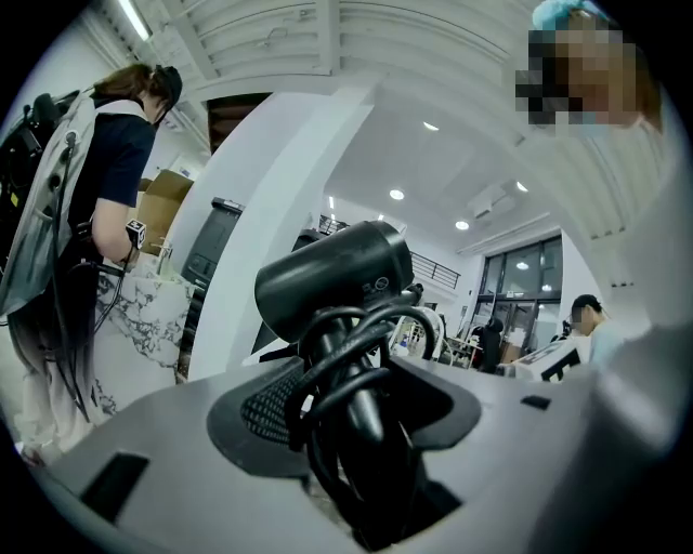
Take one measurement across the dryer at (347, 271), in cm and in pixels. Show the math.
Actual size ≈ 11.1 cm
Opposite edges: (259, 312), (406, 245)
Size in pixels = √((406 − 259)² + (312 − 245)²) = 162 px
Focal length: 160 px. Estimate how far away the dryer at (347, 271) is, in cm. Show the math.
Depth = focal length × actual size / size in pixels = 160 × 11.1 / 162 = 11.0 cm
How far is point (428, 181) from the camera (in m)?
4.520
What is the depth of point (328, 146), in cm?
72.3
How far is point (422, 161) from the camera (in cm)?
400.2
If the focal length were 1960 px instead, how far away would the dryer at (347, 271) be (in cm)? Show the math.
Depth = focal length × actual size / size in pixels = 1960 × 11.1 / 162 = 134.3 cm
